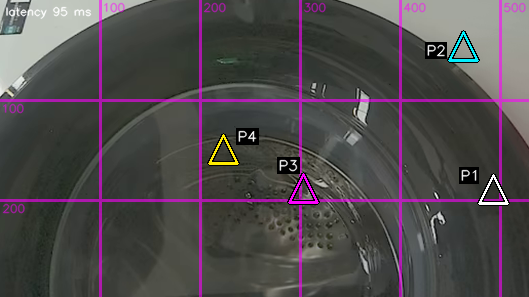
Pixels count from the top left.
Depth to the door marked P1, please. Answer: It's about 15.4 inches away.
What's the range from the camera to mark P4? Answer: Its depth is about 17.8 inches.
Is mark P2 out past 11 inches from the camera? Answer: Yep
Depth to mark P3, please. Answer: Maybe 17.8 inches.
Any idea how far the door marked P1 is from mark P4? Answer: Looks like 9.0 inches.
